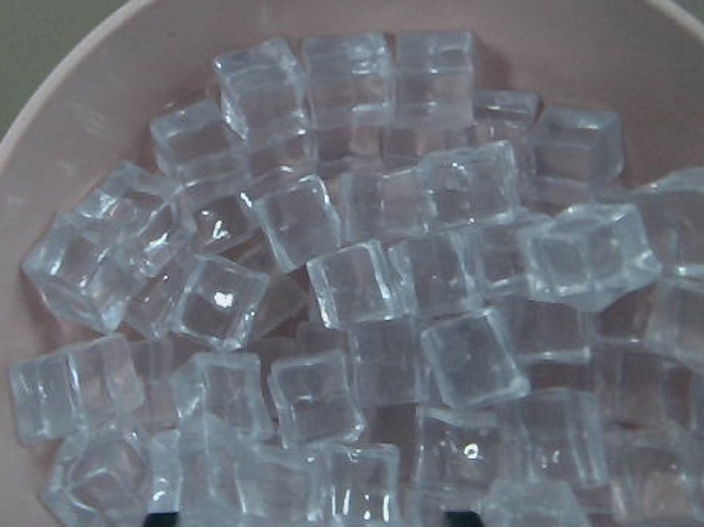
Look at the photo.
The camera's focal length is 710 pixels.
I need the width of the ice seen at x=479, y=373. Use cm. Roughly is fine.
2 centimeters
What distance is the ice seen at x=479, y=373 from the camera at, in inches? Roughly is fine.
Maybe 7 inches.
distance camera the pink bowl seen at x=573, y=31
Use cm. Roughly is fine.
18 centimeters or so.
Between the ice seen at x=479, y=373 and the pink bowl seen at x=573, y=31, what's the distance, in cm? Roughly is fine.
Straight line: 9 centimeters.
